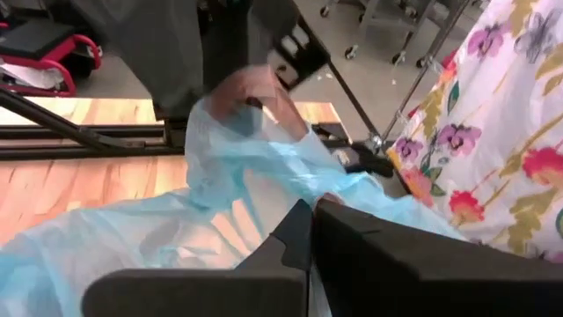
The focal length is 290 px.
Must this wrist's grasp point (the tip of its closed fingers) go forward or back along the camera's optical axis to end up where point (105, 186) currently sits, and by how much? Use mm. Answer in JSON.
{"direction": "forward", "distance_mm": 389}

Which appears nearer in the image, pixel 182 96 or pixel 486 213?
pixel 182 96

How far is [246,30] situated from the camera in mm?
125

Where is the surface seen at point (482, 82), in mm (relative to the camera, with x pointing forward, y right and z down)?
(1149, 818, -319)

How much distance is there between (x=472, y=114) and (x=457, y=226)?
0.503 m

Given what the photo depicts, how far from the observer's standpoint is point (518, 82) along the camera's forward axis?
1.025m

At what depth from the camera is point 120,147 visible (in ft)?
1.746

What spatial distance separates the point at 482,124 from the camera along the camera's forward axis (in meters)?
1.160

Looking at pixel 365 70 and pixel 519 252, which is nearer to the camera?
pixel 519 252

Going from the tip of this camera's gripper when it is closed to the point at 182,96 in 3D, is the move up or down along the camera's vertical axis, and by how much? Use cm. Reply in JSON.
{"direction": "up", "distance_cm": 3.7}

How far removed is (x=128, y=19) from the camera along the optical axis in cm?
9.0

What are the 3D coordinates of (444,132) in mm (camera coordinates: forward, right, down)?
(1330, 765, -131)

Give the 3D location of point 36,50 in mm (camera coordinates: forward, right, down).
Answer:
(1498, -1311, -584)

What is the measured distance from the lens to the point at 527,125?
3.291 ft

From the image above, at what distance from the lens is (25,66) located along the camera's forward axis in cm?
152.3

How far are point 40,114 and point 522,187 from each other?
1.401m

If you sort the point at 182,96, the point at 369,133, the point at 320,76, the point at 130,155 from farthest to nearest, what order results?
the point at 320,76
the point at 369,133
the point at 130,155
the point at 182,96

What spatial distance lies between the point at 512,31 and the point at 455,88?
0.936 ft

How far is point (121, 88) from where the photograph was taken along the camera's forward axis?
1.895m

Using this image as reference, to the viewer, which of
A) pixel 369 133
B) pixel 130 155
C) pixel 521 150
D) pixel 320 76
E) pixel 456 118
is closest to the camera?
pixel 130 155

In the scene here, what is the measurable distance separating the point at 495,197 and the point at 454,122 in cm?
36.4

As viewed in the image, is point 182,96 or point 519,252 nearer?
point 182,96

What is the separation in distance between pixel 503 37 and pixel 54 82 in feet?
7.263

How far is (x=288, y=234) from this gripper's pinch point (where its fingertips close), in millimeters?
35

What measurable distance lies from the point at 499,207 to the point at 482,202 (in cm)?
6.8

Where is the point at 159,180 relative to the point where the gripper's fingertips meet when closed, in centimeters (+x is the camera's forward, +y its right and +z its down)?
(42.0, -24.0, 1.8)

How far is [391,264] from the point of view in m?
0.053
